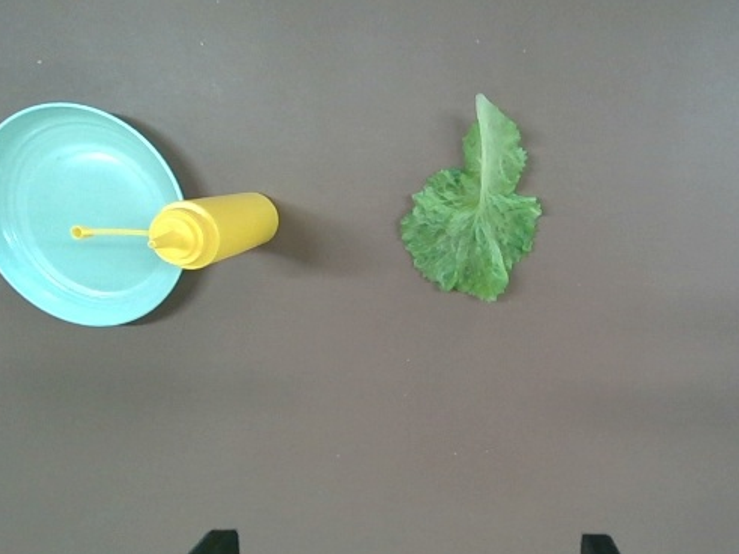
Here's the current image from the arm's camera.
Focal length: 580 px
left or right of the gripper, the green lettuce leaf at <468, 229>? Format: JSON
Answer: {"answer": "right"}
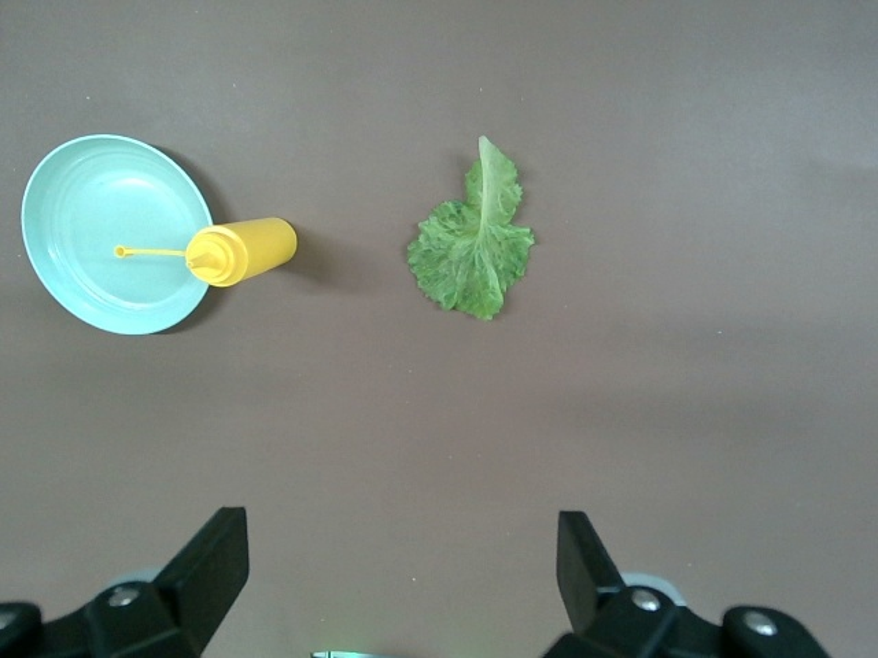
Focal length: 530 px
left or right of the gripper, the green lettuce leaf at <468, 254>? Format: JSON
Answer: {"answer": "right"}
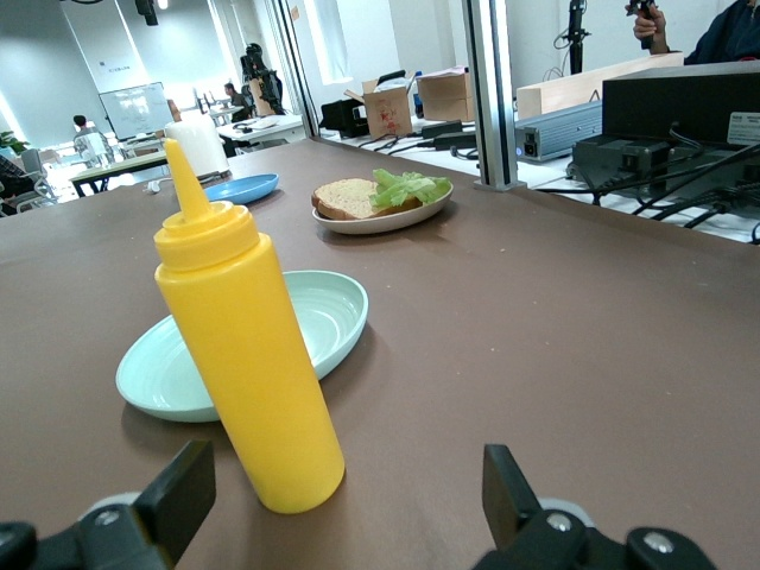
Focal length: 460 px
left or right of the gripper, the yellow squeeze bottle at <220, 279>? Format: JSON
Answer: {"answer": "left"}
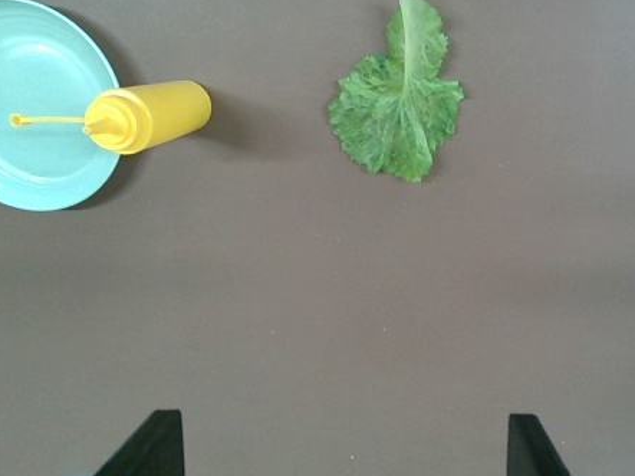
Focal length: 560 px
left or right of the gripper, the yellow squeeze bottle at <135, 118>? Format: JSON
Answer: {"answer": "left"}
